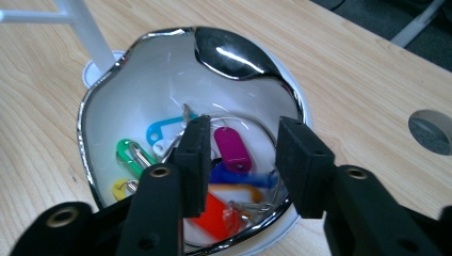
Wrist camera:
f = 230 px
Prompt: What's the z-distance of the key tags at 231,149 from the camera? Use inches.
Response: 7 in

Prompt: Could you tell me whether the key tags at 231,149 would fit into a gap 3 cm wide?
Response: yes

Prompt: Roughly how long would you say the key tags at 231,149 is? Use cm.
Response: 4 cm

